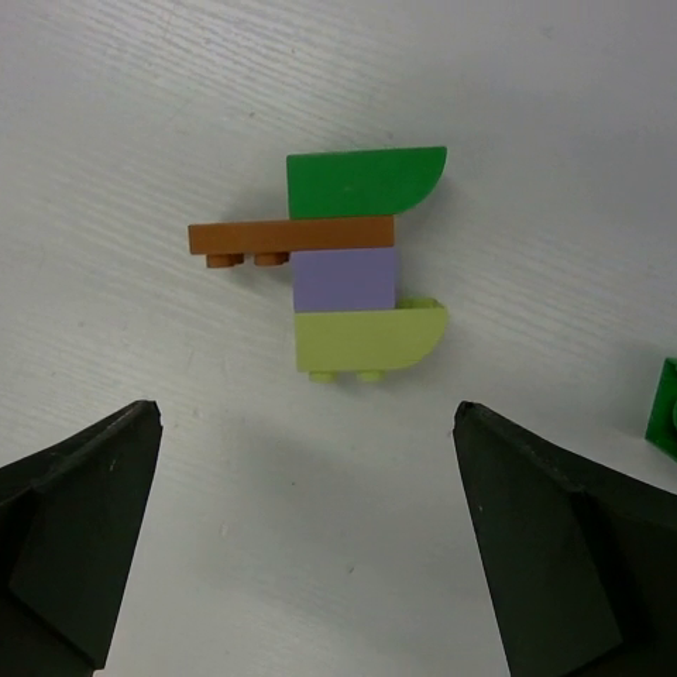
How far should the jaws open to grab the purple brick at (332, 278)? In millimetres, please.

19 millimetres.

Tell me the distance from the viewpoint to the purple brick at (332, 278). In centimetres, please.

17.1 centimetres.

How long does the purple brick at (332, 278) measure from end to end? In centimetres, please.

3.2 centimetres.

